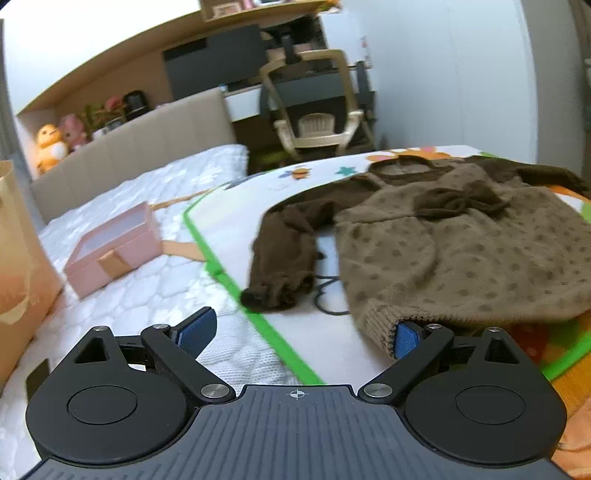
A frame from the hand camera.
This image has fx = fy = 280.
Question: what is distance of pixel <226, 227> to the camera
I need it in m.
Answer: 0.445

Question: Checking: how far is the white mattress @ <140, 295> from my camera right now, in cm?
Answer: 34.6

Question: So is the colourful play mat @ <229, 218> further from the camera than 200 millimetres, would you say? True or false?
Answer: True.

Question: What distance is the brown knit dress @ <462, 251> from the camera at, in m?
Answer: 0.233

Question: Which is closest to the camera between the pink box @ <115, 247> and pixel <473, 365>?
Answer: pixel <473, 365>

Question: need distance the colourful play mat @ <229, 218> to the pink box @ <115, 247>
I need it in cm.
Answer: 20.6

